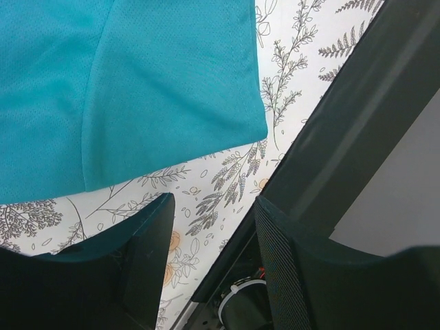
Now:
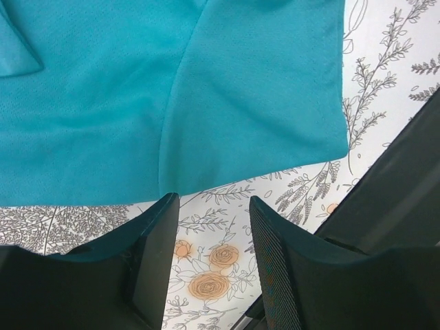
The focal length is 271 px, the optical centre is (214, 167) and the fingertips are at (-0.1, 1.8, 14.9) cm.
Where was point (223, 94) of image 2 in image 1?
[146, 77]
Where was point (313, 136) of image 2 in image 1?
[236, 119]
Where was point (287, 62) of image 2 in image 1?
[207, 48]
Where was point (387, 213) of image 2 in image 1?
[310, 184]
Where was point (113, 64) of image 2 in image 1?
[20, 41]
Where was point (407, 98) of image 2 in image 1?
[317, 78]
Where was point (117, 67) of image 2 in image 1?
[25, 45]
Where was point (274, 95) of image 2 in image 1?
[197, 79]
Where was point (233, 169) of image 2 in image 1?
[162, 155]
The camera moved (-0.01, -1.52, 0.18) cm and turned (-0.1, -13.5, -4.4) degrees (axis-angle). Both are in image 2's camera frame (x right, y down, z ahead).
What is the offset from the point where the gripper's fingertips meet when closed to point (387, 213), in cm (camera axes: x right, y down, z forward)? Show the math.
Same point in image 1: (310, 184)
Lens distortion: small
Without the rotation = (310, 184) rotated by (0.1, 13.5, 4.4) degrees = (388, 196)
Shift in y = 196 - 213 = -17 px
Pixels from centre = 196 - 167 = 29 px
Depth = (focal length * move down - pixels from centre * move ahead) / shift = (271 * (-1.52) - 29 * 0.18) / (-17) = (-411.92 - 5.22) / (-17) = -417.14 / (-17) = 24.5 cm
Right of the camera: about 15.9 cm
Down from the camera: about 4.2 cm
From the fingertips = (right, down, depth) - fingertips = (15.9, 4.2, 24.5) - (-0.1, 1.8, 14.9) = (16.0, 2.4, 9.6) cm
Is that point where the fingertips would close? no
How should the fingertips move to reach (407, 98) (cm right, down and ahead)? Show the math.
Same point in image 1: (317, 78)
Lens distortion: small
Without the rotation = (317, 78) rotated by (0.1, 13.5, 4.4) degrees = (407, 77)
Shift in y = 77 - 98 = -21 px
Pixels from centre = 77 - 167 = -90 px
Depth = (focal length * move down - pixels from centre * move ahead) / shift = (271 * (-1.52) - (-90) * 0.18) / (-21) = (-411.92 - (-16.2)) / (-21) = -395.72 / (-21) = 18.8 cm
Right of the camera: about 13.6 cm
Down from the camera: about -4.9 cm
From the fingertips = (right, down, depth) - fingertips = (13.6, -4.9, 18.8) - (-0.1, 1.8, 14.9) = (13.7, -6.7, 3.9) cm
Is that point where the fingertips would close? no
